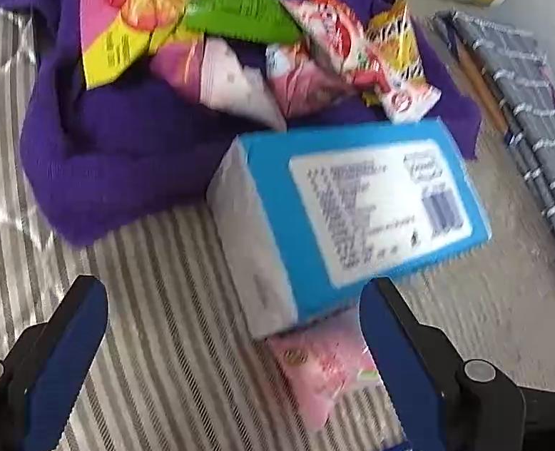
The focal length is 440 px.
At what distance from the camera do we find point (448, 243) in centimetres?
23.8

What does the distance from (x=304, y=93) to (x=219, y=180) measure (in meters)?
0.09

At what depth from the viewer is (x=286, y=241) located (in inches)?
7.52

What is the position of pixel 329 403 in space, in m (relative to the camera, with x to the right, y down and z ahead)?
(0.028, 0.093, 0.214)

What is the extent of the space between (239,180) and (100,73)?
8.9cm

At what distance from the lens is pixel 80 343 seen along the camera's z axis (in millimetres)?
96

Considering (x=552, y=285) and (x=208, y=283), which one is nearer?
(x=208, y=283)

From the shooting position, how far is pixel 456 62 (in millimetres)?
454

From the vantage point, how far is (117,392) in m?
0.19

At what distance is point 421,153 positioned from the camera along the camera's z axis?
0.25 meters

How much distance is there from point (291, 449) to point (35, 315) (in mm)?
147

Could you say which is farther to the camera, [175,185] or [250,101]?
[250,101]

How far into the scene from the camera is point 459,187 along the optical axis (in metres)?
0.26

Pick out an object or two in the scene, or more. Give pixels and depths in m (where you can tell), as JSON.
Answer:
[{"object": "purple cloth", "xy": [98, 159], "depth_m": 0.186}, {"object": "folded grey cloth", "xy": [548, 130]}, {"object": "blue box", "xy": [348, 202], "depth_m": 0.212}, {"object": "pink packet", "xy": [327, 366], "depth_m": 0.218}]

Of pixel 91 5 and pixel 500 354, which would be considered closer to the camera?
pixel 91 5

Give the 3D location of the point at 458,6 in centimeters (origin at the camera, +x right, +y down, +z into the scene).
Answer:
(26.7, -30.2, 53.3)

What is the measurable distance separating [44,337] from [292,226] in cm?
12.6

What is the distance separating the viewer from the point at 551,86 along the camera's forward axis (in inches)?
20.12
